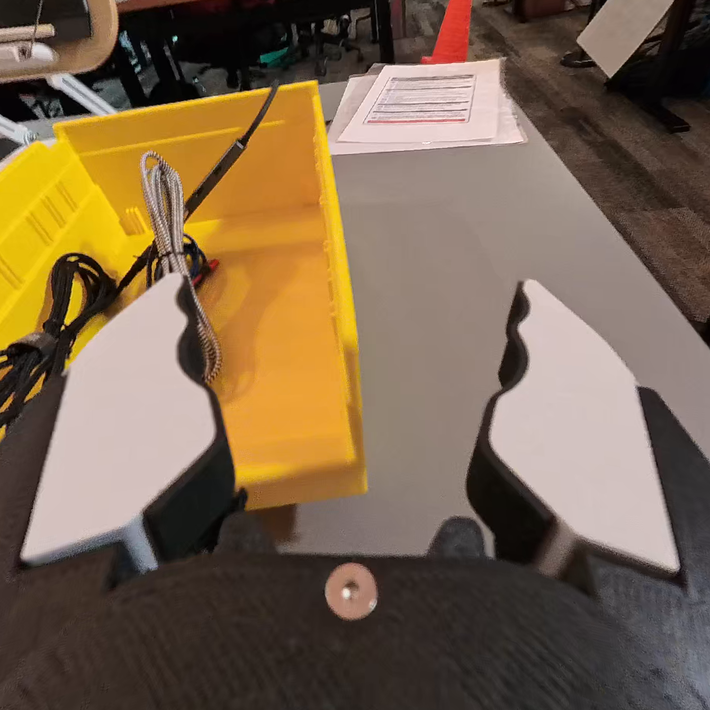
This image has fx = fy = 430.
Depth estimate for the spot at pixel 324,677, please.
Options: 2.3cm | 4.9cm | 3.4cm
4.9cm

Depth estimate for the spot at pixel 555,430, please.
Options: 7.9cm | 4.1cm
7.9cm

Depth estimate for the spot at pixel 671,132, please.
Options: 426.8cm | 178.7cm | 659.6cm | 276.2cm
178.7cm

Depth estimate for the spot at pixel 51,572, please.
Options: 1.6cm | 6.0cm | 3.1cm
6.0cm

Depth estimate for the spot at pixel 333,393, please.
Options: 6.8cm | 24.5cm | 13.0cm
24.5cm

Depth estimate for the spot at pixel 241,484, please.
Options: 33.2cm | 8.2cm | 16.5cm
16.5cm

